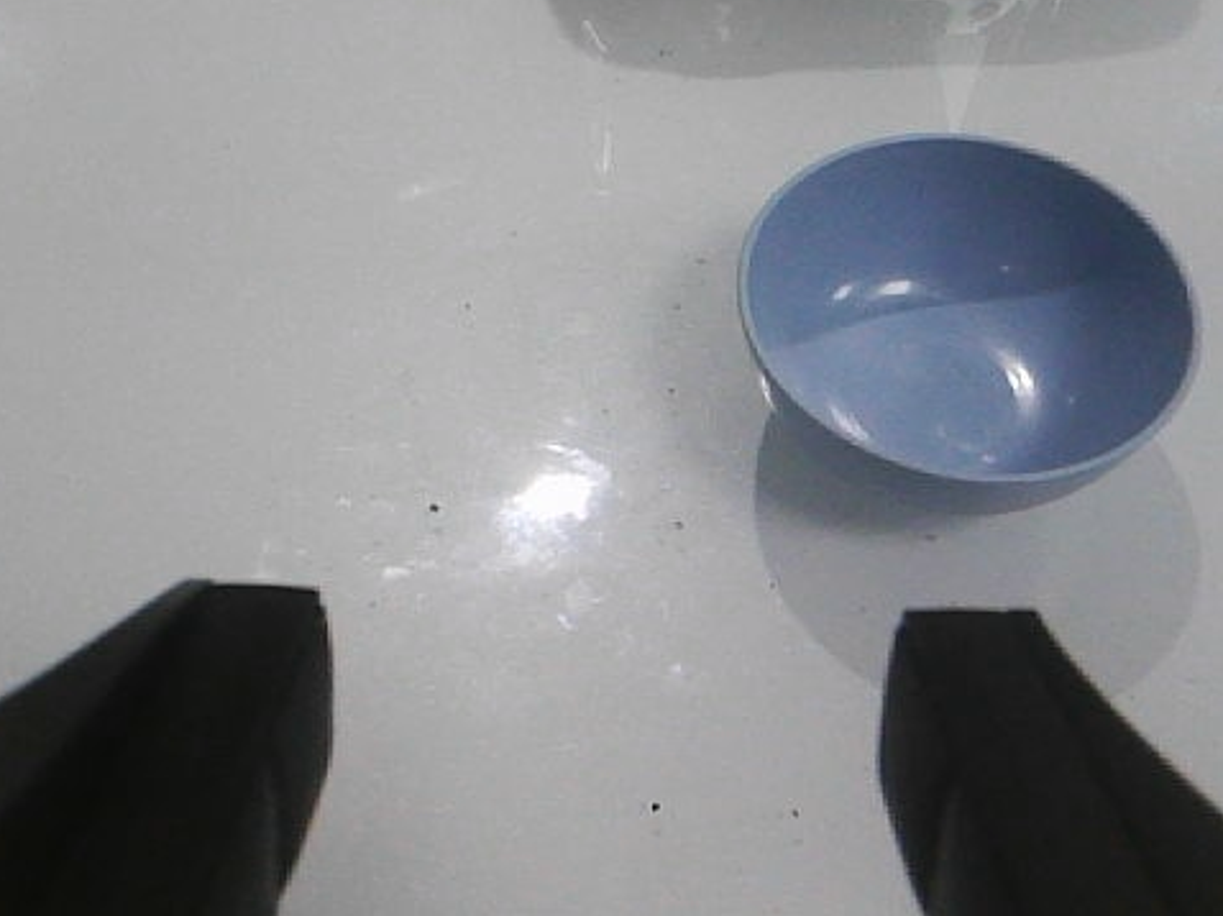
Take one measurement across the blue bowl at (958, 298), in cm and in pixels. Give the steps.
Actual size: about 13.3 cm
Opposite edges: (767, 210), (1170, 411)
Size in the image = sqrt((1170 - 767)^2 + (411 - 210)^2) = 450 px
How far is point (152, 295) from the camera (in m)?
0.45
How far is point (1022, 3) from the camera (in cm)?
53.9
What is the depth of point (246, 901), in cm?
8.7
